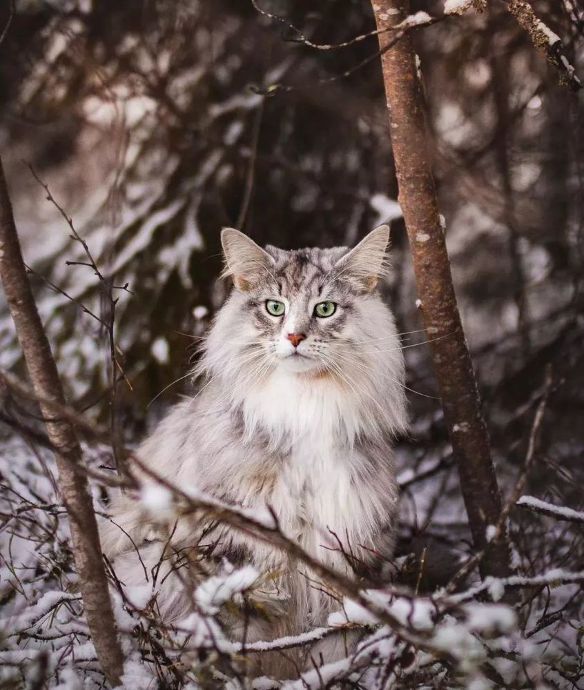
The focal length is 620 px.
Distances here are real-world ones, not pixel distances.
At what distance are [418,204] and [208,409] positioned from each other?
3.65 ft

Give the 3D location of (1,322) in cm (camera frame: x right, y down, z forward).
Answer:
(-186, -14, 397)

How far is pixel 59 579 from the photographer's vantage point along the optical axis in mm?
2289

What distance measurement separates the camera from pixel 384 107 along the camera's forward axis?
367 centimetres

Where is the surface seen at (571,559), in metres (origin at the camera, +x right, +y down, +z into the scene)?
(1.25, 0.97, 2.78)

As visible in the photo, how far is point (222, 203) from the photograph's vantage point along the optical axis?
3.73 metres

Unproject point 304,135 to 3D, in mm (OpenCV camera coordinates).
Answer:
(82, -1342, 3957)

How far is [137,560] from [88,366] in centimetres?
156

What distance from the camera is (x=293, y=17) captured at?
150 inches

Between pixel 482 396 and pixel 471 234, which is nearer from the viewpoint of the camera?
pixel 482 396

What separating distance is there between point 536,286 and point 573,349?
1.48ft

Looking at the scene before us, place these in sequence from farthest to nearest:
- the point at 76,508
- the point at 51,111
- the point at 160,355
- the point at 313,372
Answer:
the point at 51,111
the point at 160,355
the point at 313,372
the point at 76,508

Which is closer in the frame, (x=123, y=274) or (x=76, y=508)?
(x=76, y=508)

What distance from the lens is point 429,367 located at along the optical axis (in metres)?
4.11

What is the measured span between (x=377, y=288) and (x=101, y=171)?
2550 millimetres

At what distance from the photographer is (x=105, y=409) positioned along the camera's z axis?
11.6ft

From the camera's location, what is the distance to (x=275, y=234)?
387 cm

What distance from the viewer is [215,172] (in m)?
3.79

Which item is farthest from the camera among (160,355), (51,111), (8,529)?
(51,111)

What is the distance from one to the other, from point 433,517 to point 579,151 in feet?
7.04

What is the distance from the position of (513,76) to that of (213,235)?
7.03 ft

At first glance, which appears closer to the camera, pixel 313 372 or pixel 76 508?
pixel 76 508

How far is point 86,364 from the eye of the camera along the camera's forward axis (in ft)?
12.0
